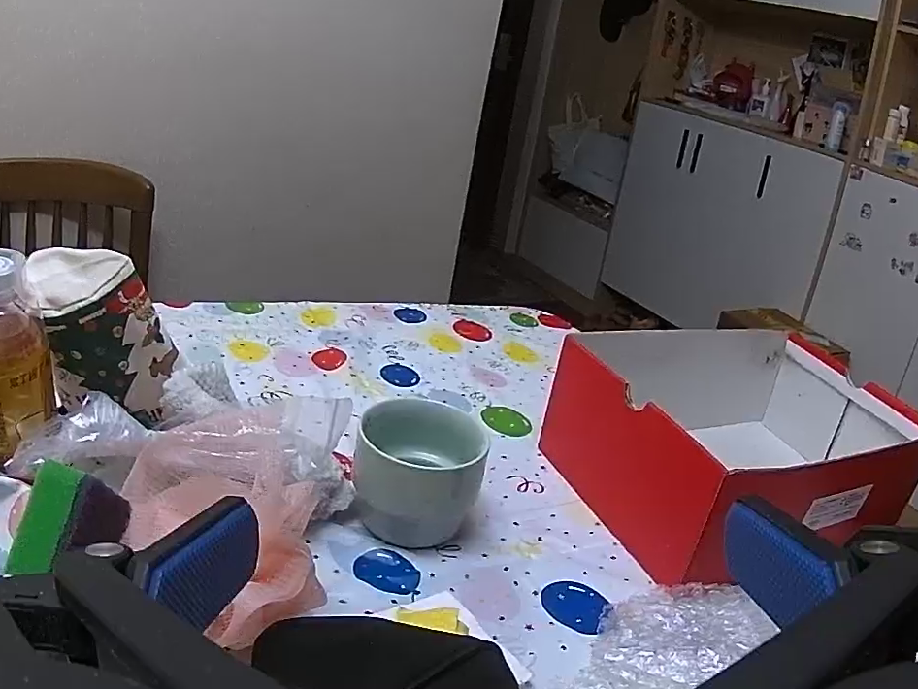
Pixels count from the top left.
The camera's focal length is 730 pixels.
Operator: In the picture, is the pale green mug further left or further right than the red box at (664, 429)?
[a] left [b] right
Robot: a
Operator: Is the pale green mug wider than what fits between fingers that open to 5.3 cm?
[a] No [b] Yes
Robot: b
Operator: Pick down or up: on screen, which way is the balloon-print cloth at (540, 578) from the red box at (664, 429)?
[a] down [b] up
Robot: a
